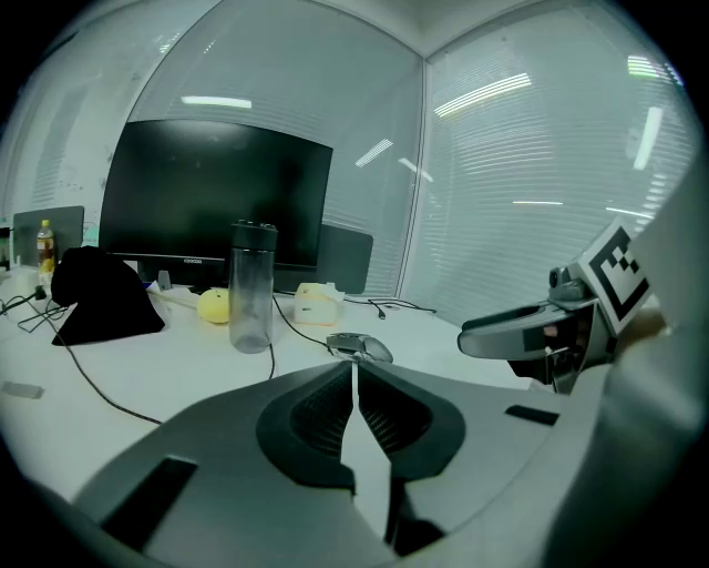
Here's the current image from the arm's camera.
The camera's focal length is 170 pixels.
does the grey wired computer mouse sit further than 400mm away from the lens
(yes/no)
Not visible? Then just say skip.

No.

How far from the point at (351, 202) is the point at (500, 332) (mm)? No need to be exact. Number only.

634

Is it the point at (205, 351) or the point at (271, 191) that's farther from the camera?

point at (271, 191)

